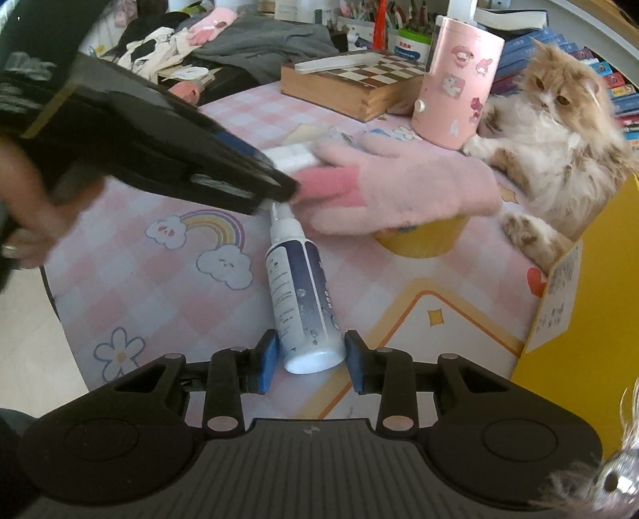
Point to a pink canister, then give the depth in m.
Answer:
(455,87), 0.259 m

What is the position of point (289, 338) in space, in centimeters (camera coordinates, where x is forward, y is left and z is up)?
(12.6, 0.9, -3.1)

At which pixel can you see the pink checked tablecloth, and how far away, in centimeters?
(132, 276), 18.9 centimeters

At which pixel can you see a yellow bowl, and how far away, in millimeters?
[423,239], 200 millimeters

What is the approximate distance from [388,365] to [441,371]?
1.6 cm

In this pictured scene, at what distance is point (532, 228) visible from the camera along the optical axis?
214mm

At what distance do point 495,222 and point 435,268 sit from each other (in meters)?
0.104

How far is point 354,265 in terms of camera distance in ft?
0.674

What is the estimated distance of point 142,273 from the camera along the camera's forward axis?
7.51 inches

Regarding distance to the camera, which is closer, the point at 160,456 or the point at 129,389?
the point at 160,456

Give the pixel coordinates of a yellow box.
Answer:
[591,319]

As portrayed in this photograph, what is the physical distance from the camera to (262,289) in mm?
191

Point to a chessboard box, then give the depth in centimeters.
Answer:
(359,87), 30.9 centimeters

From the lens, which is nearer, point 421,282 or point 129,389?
point 129,389

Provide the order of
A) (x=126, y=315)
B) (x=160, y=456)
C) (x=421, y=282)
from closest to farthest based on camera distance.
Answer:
(x=160, y=456), (x=126, y=315), (x=421, y=282)

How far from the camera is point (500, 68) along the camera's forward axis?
1.195 feet

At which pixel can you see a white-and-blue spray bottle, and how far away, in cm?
(301,303), 13.3 cm

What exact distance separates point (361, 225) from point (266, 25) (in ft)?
1.862

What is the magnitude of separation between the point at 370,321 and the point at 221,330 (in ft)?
0.297

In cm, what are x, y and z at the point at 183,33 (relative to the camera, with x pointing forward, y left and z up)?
(50.3, 30.3, 55.8)

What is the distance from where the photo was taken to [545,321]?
0.495ft

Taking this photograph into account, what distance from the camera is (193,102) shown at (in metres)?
0.330

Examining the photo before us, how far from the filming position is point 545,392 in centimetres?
10.2
